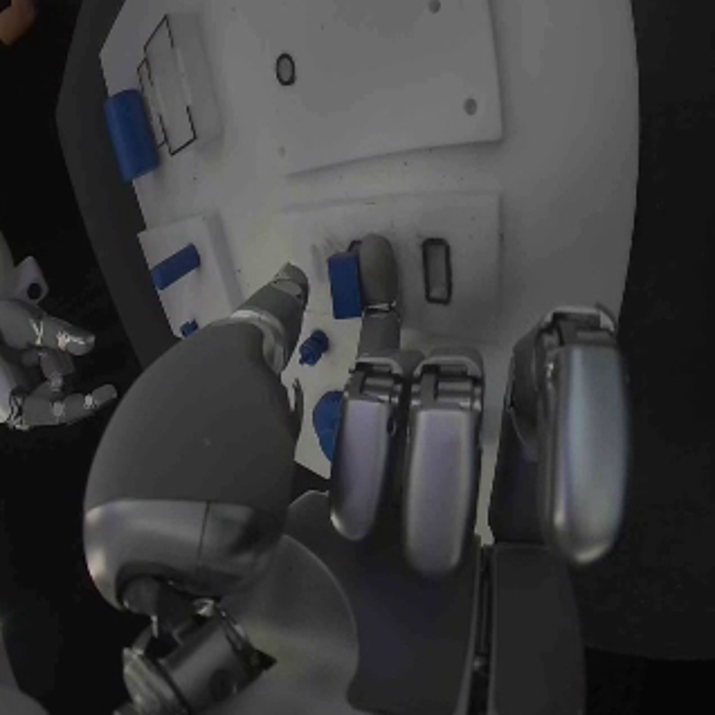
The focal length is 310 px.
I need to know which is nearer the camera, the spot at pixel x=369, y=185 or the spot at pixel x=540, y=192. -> The spot at pixel x=540, y=192.
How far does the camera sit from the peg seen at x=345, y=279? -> Estimated at 0.127 m.
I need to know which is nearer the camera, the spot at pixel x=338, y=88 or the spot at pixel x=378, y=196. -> The spot at pixel x=338, y=88 is nearer.
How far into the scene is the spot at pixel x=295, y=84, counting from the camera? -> About 0.113 m.
